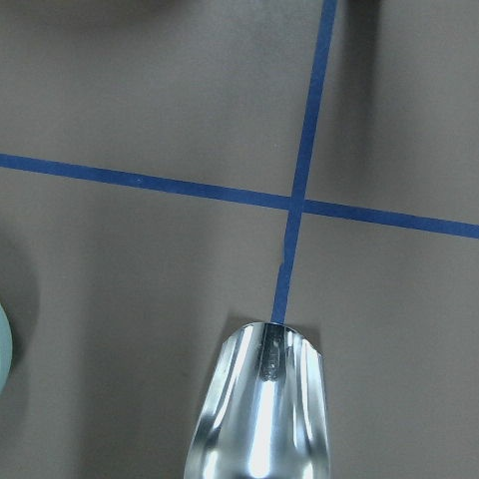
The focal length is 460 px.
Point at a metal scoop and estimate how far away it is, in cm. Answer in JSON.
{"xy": [261, 428], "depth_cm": 31.7}
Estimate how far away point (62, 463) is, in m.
0.350
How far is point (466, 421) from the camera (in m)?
0.342
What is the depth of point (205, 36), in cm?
34.0
